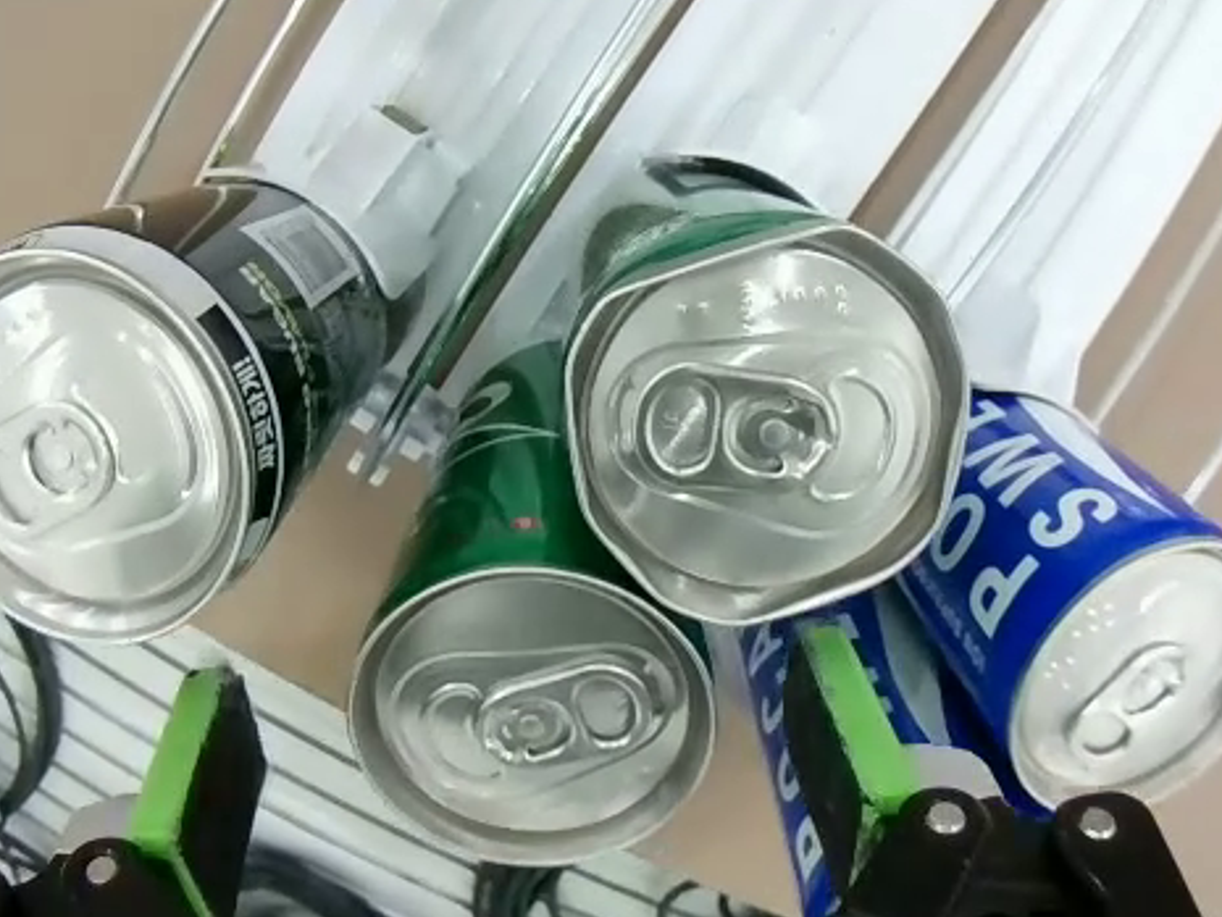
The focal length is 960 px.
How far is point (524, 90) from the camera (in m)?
0.23
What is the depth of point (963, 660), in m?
0.15
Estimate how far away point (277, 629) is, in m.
0.28
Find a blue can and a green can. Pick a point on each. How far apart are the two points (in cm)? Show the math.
Blue can: pixel (1105, 624), depth ≈ 12.4 cm
Green can: pixel (532, 715), depth ≈ 12.4 cm
Gap across the image ≈ 8.4 cm
Depth gap = 12.4 − 12.4 = 0.0 cm
Distance = √(gap across the image² + depth gap²) = √(8.4² + 0.0²) = 8.4 cm
